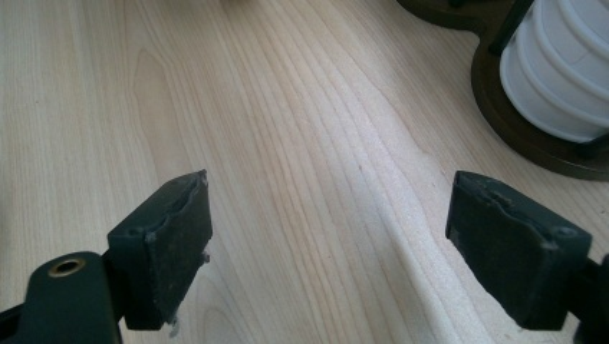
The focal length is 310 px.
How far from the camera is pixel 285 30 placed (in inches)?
7.86

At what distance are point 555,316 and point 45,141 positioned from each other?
0.257m

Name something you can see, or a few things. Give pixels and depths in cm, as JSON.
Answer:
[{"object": "holder", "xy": [516, 125], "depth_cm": 14.8}, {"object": "table", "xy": [309, 144], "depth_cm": 17.0}]

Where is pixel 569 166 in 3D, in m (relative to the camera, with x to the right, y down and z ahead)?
(0.120, -0.002, 0.139)

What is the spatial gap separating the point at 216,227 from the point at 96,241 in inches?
2.64

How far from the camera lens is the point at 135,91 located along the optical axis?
19.9 centimetres

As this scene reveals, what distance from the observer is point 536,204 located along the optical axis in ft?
0.235

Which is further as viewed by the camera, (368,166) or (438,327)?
(368,166)

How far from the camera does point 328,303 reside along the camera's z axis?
5.58 inches

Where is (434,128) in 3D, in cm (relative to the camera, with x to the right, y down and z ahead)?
(6.9, -2.3, 16.4)

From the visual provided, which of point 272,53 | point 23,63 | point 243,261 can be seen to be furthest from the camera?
point 23,63

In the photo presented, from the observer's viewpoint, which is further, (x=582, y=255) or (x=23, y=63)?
(x=23, y=63)

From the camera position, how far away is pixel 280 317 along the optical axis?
0.142 m

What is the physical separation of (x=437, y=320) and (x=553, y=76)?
0.112 meters

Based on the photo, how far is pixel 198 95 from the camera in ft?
0.627

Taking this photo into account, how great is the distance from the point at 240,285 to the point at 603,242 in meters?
0.164

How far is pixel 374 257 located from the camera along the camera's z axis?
14.6cm

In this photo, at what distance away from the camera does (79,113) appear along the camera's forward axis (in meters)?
0.199
